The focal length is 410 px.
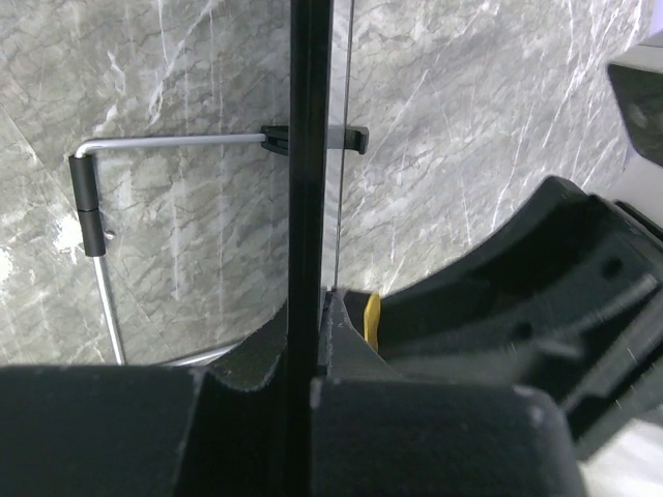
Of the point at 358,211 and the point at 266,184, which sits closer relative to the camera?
the point at 266,184

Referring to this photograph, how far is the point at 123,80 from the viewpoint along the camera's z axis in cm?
19.9

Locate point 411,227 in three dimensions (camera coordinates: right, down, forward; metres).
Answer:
(0.072, -0.021, 0.356)

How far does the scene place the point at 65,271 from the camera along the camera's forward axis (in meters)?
0.217

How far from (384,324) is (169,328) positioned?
0.531ft

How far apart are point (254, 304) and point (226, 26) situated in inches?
7.02

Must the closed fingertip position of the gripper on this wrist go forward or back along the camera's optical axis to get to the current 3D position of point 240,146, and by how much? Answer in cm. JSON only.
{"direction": "forward", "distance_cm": 9.5}

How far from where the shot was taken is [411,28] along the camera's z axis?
279mm

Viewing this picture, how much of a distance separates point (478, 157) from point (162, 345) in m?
0.306

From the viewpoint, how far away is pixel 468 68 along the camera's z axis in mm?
323

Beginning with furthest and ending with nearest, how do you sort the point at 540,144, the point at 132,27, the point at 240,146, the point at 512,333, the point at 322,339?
the point at 540,144 → the point at 240,146 → the point at 132,27 → the point at 512,333 → the point at 322,339

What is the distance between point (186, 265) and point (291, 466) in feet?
0.655

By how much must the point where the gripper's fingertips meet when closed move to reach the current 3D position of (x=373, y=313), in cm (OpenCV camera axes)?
(2.4, 0.8, 2.1)

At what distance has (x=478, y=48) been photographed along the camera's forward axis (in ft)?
1.048

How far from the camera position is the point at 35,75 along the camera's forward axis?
0.591 ft

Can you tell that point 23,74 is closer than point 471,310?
No

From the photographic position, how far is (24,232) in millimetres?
200

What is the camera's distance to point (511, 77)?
0.354m

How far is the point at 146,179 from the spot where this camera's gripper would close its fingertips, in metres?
0.133

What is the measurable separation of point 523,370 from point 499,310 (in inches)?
0.87

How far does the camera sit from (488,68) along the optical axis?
1.095 ft

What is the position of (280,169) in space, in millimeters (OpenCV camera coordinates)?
(-32, -53, 265)

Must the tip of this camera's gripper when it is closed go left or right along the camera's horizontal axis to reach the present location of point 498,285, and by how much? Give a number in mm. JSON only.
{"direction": "right", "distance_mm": 70}

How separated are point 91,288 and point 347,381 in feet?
0.785

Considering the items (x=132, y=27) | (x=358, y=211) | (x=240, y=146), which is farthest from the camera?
(x=358, y=211)

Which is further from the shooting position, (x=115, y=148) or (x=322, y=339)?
(x=115, y=148)

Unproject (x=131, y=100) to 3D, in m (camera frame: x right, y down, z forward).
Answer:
(-0.101, -0.076, 0.204)
